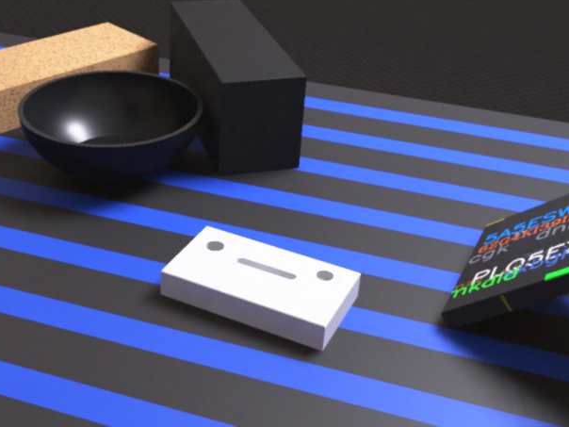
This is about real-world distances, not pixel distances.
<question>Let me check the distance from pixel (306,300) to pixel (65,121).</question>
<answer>22.2 centimeters</answer>
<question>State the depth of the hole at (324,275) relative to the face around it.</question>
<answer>0.4 centimeters</answer>
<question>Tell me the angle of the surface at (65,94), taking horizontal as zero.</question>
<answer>71 deg</answer>
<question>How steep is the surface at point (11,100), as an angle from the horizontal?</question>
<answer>90 deg</answer>
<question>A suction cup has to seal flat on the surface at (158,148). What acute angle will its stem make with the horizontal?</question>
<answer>9 deg</answer>
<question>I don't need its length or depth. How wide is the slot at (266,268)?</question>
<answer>0.5 centimeters</answer>
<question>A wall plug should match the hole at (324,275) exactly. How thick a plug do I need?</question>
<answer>0.9 centimeters</answer>
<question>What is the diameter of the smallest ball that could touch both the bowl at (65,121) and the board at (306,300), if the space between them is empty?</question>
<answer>5.7 centimeters</answer>
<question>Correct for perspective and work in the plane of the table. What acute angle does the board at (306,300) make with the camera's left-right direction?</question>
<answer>24 deg</answer>
